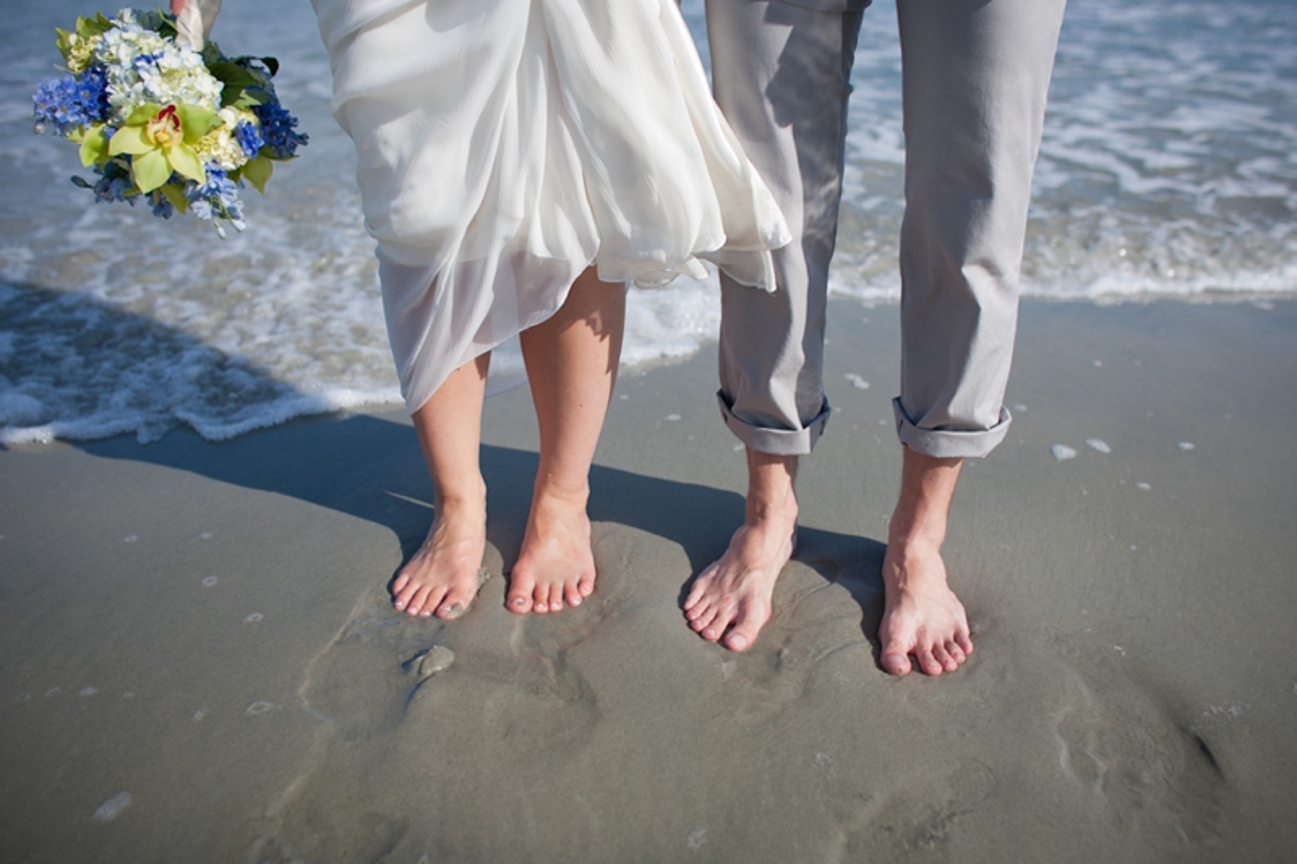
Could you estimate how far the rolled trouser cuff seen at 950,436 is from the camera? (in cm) 122.4
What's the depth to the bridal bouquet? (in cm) 104.7
